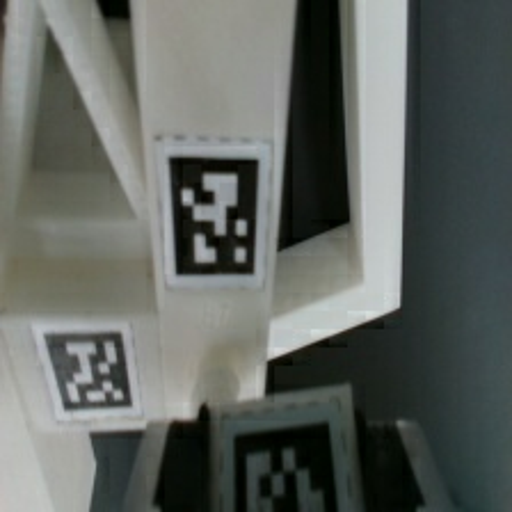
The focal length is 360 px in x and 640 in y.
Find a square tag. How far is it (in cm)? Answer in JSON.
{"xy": [90, 371], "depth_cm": 10.1}
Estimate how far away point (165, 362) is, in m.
0.10
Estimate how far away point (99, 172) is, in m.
0.10
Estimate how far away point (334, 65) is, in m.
0.18
